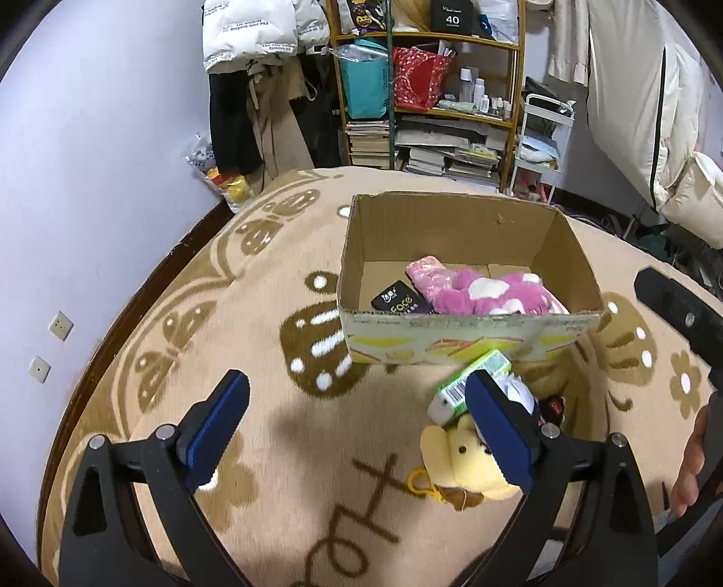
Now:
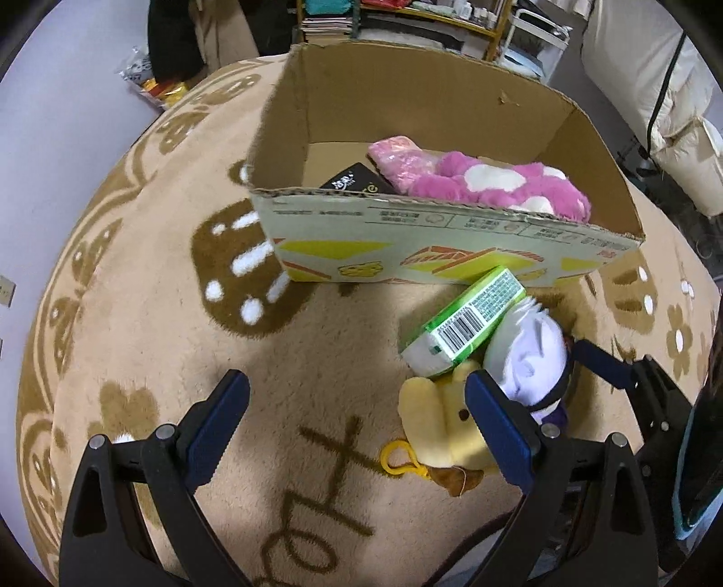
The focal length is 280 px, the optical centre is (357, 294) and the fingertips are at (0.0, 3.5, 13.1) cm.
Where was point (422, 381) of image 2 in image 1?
[436, 428]
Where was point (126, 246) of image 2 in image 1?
[221, 327]
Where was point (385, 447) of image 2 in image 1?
[411, 474]
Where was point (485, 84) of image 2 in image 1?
[485, 212]
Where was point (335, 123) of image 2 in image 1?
[382, 248]
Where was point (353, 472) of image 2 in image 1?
[388, 492]
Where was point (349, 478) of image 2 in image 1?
[384, 497]
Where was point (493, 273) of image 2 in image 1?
[487, 354]
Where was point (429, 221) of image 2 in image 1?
[437, 325]
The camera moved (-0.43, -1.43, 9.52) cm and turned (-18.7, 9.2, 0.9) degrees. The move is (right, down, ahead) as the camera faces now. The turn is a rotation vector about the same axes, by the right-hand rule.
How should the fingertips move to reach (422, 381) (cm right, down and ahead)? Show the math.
Same point in image 1: (436, 428)
Lens distortion: too large to triangulate
Depth: about 15.4 cm
Right of the camera: about 3.8 cm
Down from the camera: about 5.1 cm
Offset = (right, down, depth) - fingertips = (3.8, 5.1, 15.4) - (0.0, 3.5, 13.1) = (3.8, 1.6, 2.3) cm
Is that point where the fingertips would close? no
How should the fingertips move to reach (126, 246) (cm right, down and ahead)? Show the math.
Same point in image 1: (221, 327)
Lens distortion: too large to triangulate
Depth: about 19.3 cm
Right of the camera: about -21.9 cm
Down from the camera: about -4.6 cm
Offset = (right, down, depth) - fingertips = (-21.9, -4.6, 19.3) - (0.0, 3.5, 13.1) = (-21.9, -8.1, 6.2) cm
Is that point where the fingertips would close? no
